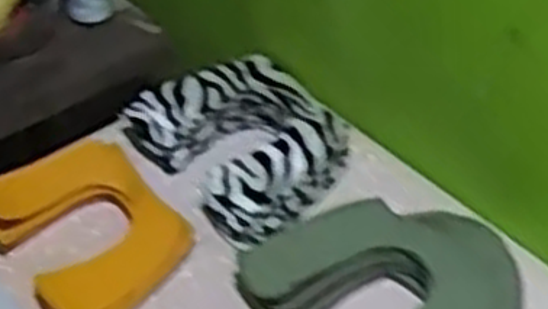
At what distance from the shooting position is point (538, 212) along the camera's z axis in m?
0.800

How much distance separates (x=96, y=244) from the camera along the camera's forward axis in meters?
0.832

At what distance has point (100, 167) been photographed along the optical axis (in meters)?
0.857

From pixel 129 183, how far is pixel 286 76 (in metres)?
0.170

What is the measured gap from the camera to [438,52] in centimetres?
81.8

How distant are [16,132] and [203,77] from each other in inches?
8.22

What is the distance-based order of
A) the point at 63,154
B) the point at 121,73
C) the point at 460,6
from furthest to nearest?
1. the point at 121,73
2. the point at 63,154
3. the point at 460,6

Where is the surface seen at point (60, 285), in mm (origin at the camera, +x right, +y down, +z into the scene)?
(-158, 97, 794)

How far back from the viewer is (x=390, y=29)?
0.857m

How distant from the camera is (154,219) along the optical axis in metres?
0.819

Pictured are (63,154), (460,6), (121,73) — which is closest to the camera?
(460,6)

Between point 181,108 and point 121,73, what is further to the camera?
point 121,73

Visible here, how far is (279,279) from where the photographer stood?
77.0 cm

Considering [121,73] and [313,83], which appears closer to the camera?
[313,83]

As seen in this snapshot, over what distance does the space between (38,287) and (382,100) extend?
0.320 meters

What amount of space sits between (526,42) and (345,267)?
20.1 centimetres

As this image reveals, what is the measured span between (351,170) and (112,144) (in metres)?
0.197

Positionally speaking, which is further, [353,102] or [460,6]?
[353,102]

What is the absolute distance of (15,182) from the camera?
843 millimetres

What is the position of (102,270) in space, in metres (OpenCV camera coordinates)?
(-0.128, 0.086, 0.798)

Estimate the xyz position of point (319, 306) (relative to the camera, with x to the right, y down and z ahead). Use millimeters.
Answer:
(32, 110, 794)

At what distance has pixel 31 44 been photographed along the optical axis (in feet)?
3.413

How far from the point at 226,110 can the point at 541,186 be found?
0.265 metres
